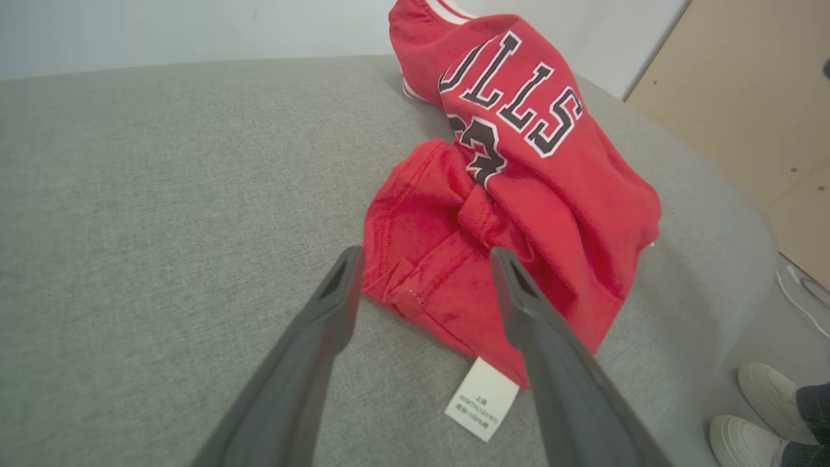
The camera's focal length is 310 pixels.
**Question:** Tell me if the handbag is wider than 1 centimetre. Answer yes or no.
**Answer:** No handbag in view, so I can't say.

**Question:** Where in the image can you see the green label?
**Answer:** I'd need a view that shows the green label, and this one doesn't.

